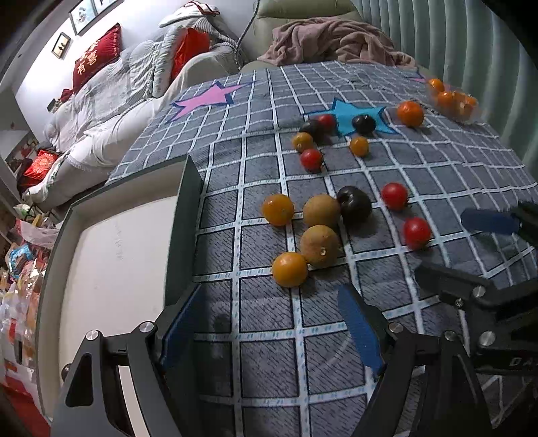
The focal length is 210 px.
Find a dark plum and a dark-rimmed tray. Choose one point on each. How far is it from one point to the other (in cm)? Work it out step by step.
Dark plum: pixel (354, 205), depth ~ 13.4 cm
Dark-rimmed tray: pixel (183, 215), depth ~ 14.6 cm
Difference across the image ~ 12.4 cm
Depth difference = 14.6 - 13.4 = 1.2 cm
Distance = sqrt(difference across the image**2 + depth difference**2) = sqrt(12.4**2 + 1.2**2) = 12.5 cm
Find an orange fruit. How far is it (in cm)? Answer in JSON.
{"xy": [290, 269], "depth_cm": 11.9}
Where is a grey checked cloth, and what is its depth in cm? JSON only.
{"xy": [262, 366], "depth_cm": 10.3}
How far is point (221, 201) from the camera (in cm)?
18.2
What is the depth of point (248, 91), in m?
0.355
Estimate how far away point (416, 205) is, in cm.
14.4
